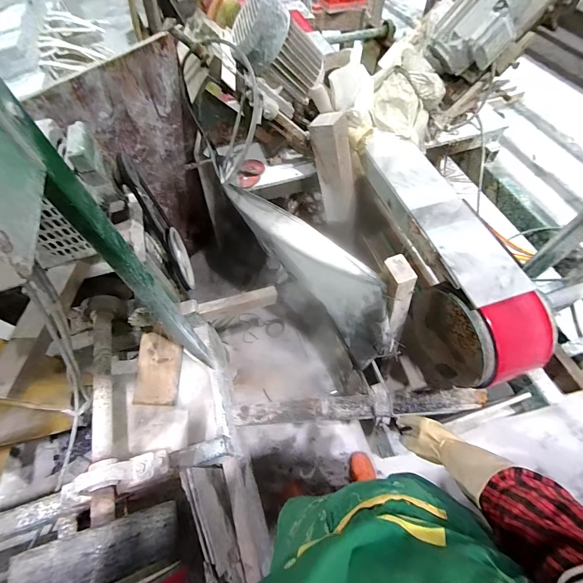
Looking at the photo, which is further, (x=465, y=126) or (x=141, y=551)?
(x=465, y=126)

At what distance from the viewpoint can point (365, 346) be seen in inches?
41.06

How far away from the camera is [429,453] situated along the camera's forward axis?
0.512 meters

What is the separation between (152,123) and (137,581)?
120.4cm

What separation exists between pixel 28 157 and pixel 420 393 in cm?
102.2

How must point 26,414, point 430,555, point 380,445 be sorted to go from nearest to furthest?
1. point 430,555
2. point 26,414
3. point 380,445

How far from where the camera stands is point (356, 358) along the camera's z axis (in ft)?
3.638

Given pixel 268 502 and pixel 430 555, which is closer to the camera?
pixel 430 555

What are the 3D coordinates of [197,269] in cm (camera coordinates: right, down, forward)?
(-51.5, -11.9, 165.4)

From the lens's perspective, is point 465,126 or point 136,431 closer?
point 136,431

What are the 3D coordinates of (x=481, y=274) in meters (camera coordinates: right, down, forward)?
(0.433, -0.038, 0.689)

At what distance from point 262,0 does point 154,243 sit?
65.7 cm

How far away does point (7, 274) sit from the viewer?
0.248 meters

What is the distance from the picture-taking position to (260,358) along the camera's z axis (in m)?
1.401

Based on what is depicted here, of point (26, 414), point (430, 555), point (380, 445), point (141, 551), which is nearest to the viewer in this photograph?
point (430, 555)

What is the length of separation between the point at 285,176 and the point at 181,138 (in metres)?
0.498

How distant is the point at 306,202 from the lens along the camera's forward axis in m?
1.809

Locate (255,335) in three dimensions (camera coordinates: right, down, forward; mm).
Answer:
(-172, 210, 1450)

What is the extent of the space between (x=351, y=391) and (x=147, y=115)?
1229 mm

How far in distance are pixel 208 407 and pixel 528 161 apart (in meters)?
2.454

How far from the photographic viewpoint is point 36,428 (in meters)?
0.904

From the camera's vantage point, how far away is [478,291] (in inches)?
26.32

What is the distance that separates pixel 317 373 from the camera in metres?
1.339
